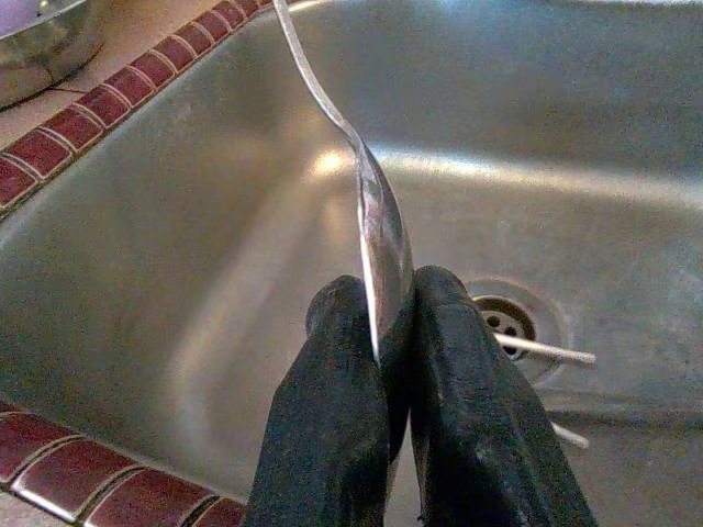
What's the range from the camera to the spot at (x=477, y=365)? From the lens, the spot at (x=477, y=365) is about 0.063 m away.
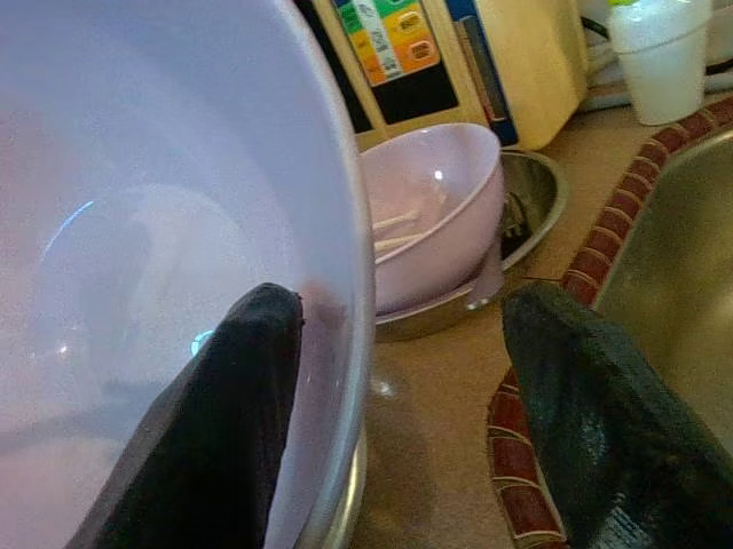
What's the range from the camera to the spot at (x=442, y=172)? From the lens, the spot at (x=442, y=172) is about 0.284 m away.
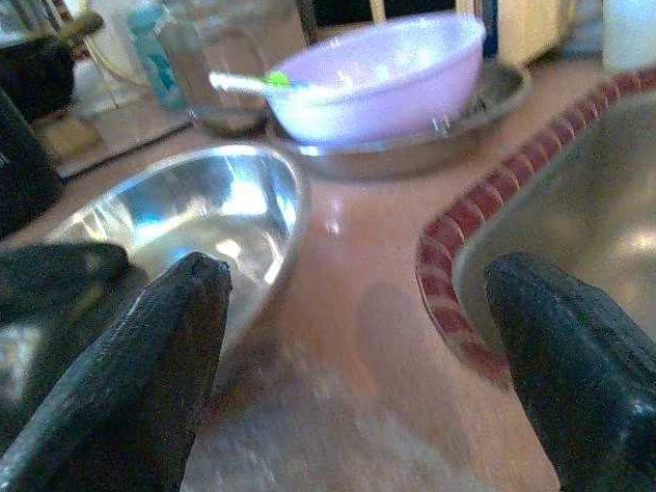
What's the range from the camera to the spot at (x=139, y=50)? From the lens, the spot at (x=139, y=50) is about 0.554 m away.
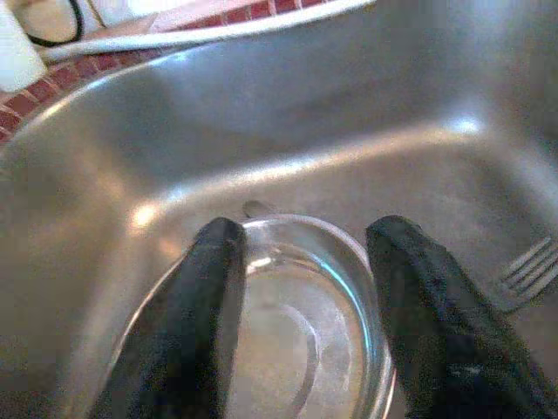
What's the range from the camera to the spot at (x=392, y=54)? From the lens, the spot at (x=392, y=54) is about 0.268 m away.
